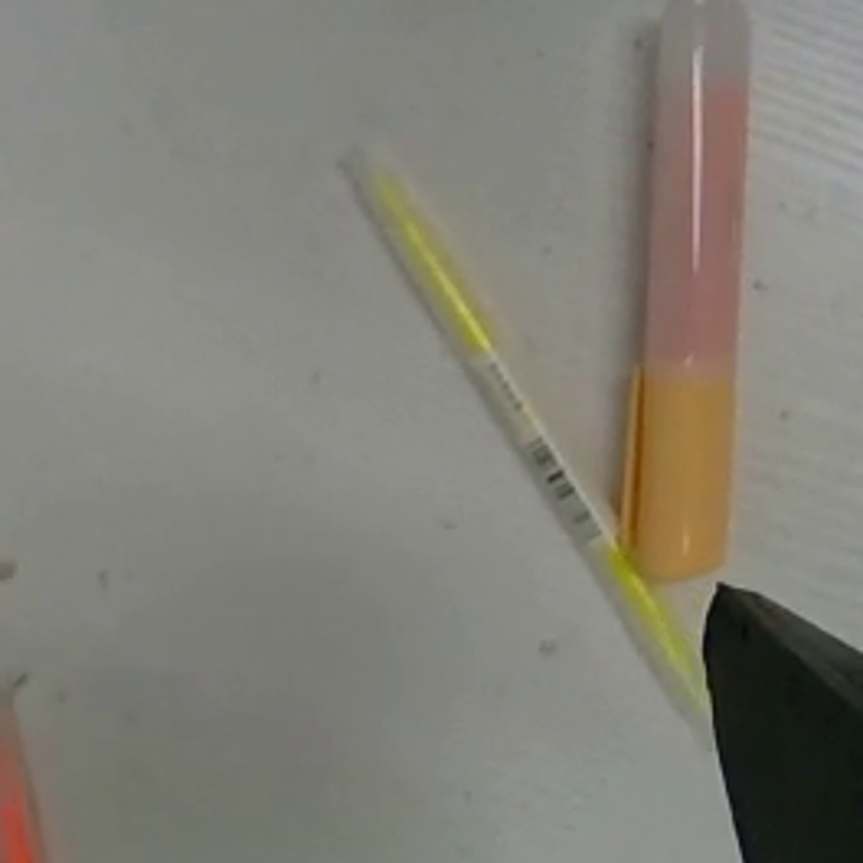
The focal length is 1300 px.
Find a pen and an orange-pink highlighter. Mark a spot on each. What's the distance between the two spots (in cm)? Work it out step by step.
Pen: pixel (433, 272), depth ≈ 28.5 cm
Orange-pink highlighter: pixel (681, 410), depth ≈ 26.4 cm
Gap in the image plane ≈ 5.9 cm
Depth gap = 28.5 − 26.4 = 2.1 cm
Distance = √(gap in the image plane² + depth gap²) = √(5.9² + 2.1²) = 6.3 cm
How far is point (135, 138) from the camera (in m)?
0.29
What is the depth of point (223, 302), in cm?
29.4
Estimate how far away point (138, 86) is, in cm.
29.3
